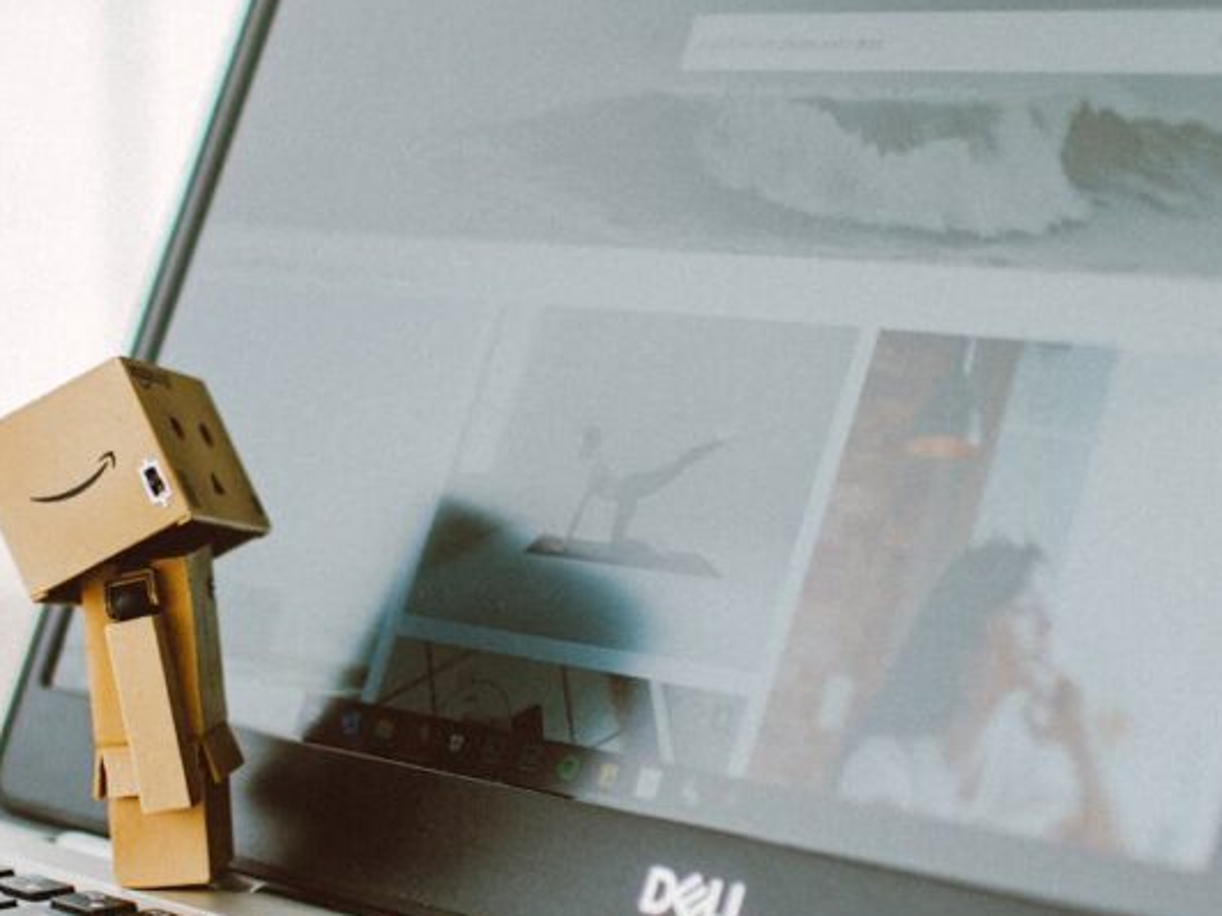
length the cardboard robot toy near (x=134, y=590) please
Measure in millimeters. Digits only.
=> 86
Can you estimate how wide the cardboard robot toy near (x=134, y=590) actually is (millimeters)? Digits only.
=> 40
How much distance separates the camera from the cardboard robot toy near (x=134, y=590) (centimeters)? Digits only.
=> 53
